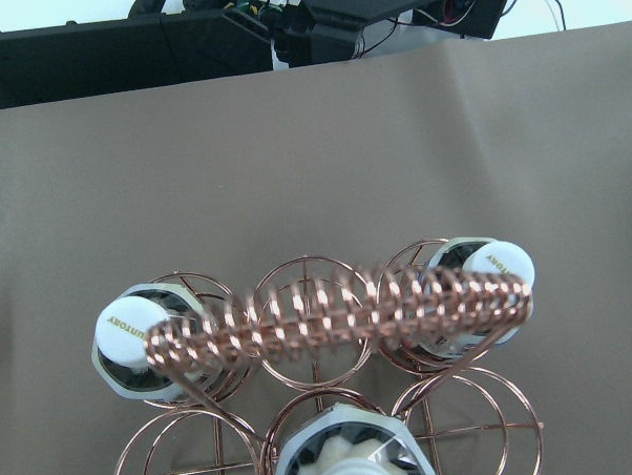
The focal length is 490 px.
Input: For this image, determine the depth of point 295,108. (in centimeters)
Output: Close to 50.2 cm.
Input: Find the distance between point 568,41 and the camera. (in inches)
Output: About 21.1 in from the camera.
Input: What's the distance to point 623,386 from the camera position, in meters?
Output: The camera is 0.412 m from point 623,386.
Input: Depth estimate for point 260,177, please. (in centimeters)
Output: Depth: 47.6 cm.
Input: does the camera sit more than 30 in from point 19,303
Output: no
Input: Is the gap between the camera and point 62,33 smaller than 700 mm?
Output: yes
